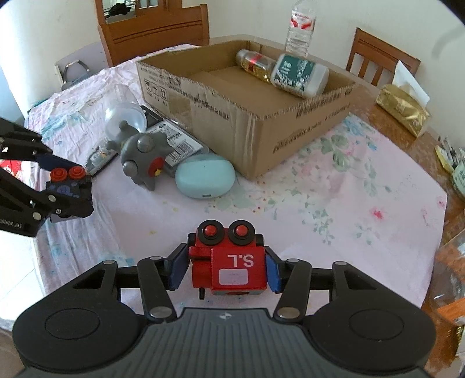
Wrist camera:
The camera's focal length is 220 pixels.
Pulled directly away from the camera, would the gold tissue pack at pixel <396, 101> lead the way ahead of the red wooden toy engine at pixel <226, 257>?
Answer:
yes
If they were matching objects, which would take up more pixels in this wrist-camera shot, the red wooden toy engine at pixel <226, 257> or the gold tissue pack at pixel <396, 101>?
Answer:
the red wooden toy engine
With y measured upward from the image's bottom edge, which of the red wooden toy engine at pixel <226, 257> or the gold tissue pack at pixel <396, 101> comes first when sorting by y descending?
Answer:
the gold tissue pack
A scan reads the image's pixels row by row starting from the bottom. Which does it reach first, the red wooden toy engine at pixel <226, 257> or the gold tissue pack at pixel <396, 101>?
Answer:
the red wooden toy engine
